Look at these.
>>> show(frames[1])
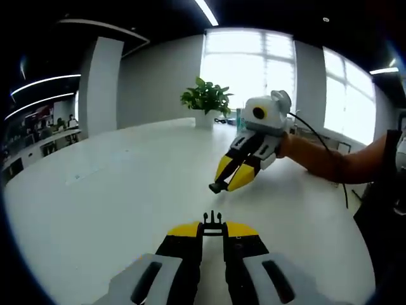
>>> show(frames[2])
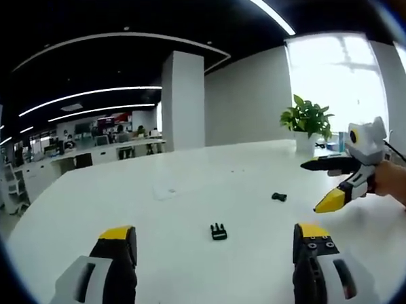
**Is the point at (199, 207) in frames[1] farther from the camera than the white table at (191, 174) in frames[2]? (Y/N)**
N

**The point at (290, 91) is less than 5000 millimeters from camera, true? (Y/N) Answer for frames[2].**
Y

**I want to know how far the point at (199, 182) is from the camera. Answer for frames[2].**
~353 millimeters

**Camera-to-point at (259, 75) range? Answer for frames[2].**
~2332 millimeters

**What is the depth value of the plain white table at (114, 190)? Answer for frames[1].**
~191 millimeters

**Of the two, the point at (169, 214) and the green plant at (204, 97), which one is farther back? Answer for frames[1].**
the green plant at (204, 97)

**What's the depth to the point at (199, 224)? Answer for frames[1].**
~96 millimeters

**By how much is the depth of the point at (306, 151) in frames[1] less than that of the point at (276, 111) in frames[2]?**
1931 millimeters

